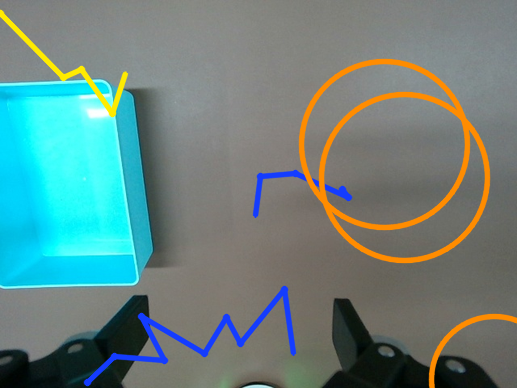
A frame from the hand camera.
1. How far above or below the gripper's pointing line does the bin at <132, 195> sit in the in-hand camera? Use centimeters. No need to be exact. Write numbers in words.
four centimetres up
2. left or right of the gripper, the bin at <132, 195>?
left
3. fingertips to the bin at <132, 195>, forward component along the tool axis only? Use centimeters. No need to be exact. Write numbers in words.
thirty-five centimetres
